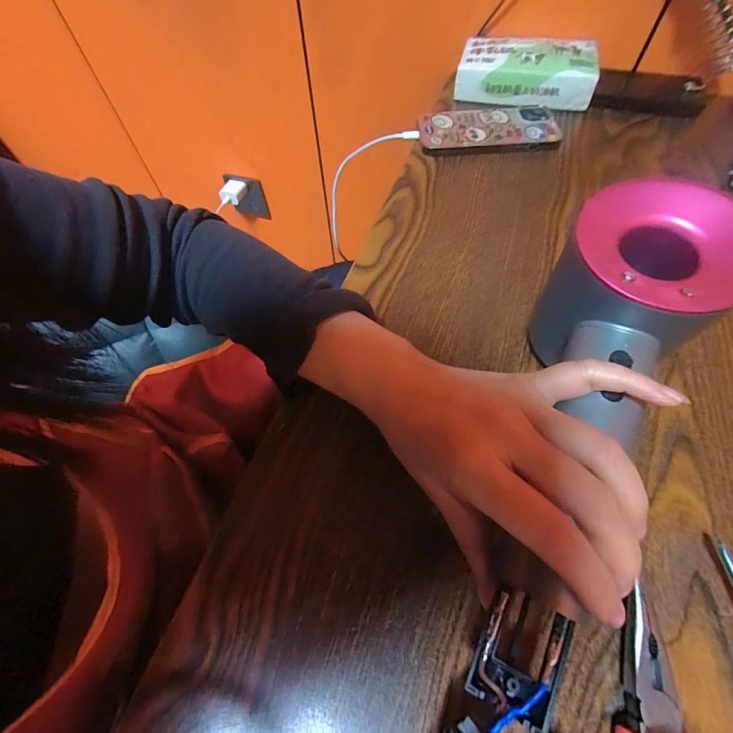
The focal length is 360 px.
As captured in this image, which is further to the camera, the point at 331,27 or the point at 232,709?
the point at 331,27

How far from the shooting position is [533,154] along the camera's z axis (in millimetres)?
359

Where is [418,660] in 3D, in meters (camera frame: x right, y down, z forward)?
(0.024, 0.138, 0.171)

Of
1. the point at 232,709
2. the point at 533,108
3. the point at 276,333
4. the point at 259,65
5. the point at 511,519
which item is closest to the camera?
the point at 511,519

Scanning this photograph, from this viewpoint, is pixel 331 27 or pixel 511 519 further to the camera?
pixel 331 27

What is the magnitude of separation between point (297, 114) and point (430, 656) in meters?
0.735

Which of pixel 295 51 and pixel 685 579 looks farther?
pixel 295 51

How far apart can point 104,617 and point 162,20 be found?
0.658m

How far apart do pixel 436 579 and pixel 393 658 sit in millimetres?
40

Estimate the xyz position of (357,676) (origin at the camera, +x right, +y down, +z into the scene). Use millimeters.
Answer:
(-4, 144, 169)

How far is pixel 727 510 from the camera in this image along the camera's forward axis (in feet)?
0.645

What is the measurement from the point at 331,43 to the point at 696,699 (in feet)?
2.036

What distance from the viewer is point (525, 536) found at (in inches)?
5.09

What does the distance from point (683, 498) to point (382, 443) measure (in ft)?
0.553

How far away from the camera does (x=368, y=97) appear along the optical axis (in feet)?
1.704

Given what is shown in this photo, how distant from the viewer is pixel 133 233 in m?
0.243

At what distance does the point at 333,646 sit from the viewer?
0.175 metres

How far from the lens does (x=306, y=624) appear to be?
0.180 m

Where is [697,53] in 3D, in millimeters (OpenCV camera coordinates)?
(365, -345, 402)

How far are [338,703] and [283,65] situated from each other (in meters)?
0.688

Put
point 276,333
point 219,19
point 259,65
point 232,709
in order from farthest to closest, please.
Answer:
point 259,65 → point 219,19 → point 276,333 → point 232,709

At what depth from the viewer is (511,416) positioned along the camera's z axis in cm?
14.9

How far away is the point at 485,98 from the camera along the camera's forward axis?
0.402 m
